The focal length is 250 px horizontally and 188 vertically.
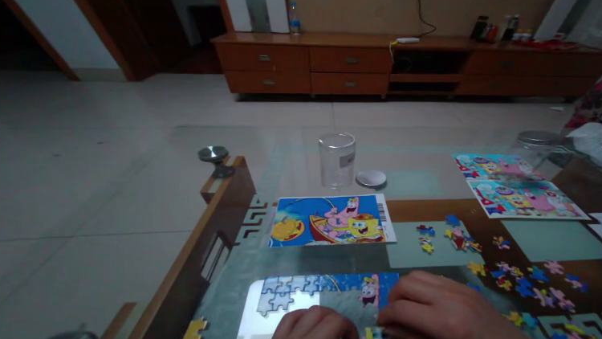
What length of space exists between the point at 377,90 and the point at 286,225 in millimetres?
1436

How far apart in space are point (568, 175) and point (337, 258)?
0.592m

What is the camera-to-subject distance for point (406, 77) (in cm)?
141.4

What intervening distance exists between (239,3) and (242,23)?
128mm

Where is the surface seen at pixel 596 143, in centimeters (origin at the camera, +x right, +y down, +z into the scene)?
(59.9, -6.5, 39.0)

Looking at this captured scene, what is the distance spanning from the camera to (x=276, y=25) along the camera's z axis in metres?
1.541

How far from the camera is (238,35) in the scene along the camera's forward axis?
1.614m

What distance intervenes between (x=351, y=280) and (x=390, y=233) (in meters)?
0.090

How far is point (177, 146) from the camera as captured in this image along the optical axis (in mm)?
1258

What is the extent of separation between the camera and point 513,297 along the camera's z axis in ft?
0.803

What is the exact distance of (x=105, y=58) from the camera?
1941 mm

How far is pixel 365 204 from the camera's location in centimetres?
37.8

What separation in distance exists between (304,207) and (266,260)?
14.1cm

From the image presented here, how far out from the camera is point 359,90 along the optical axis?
4.875 feet

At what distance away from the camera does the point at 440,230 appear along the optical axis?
326 mm

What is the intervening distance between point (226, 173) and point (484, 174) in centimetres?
52.4

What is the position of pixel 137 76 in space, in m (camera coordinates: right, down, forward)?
(-1.198, -0.934, 2.138)

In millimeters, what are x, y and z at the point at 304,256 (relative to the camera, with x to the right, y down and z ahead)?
(10, 188, 435)
